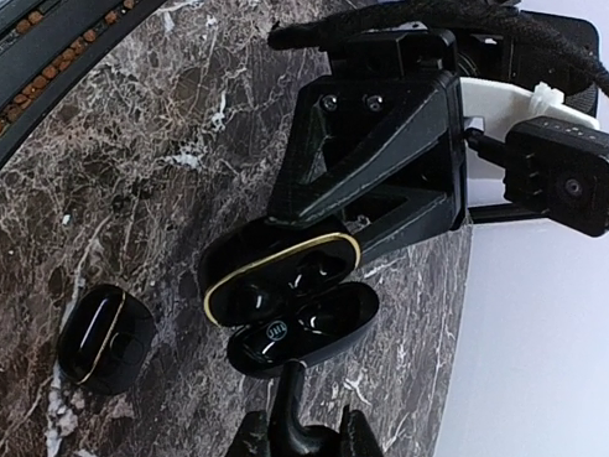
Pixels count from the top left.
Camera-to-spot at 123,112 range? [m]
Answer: Approximately 0.218 m
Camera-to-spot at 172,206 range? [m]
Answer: Approximately 0.246 m
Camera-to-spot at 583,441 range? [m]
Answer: Approximately 0.521 m
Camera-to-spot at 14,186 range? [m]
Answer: Approximately 0.166 m
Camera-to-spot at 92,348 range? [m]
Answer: Approximately 0.173 m
